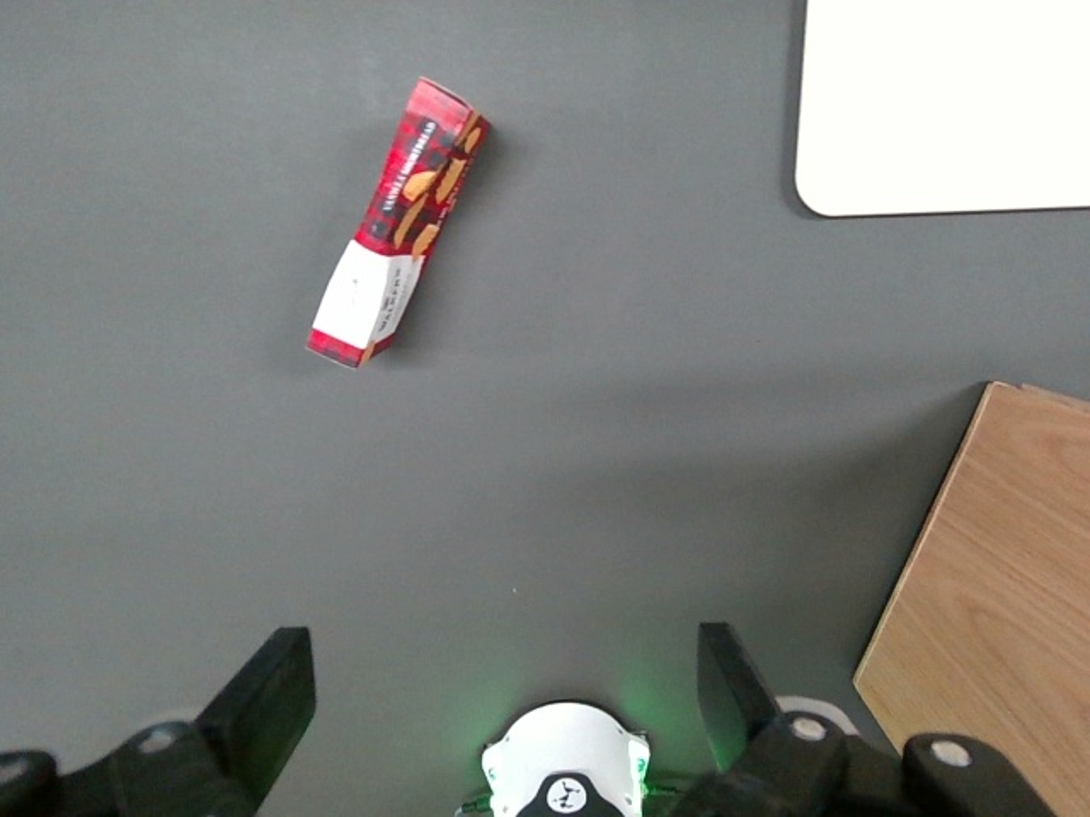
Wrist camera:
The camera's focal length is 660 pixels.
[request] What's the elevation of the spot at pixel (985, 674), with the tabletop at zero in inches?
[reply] Its height is 5.7 in.
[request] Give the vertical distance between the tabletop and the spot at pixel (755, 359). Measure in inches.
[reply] Its height is 0.0 in.
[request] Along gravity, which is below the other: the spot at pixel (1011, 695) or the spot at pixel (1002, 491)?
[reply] The spot at pixel (1002, 491) is lower.
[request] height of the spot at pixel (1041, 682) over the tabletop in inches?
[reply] Its height is 7.4 in.
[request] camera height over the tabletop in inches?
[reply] It's 23.2 in up.
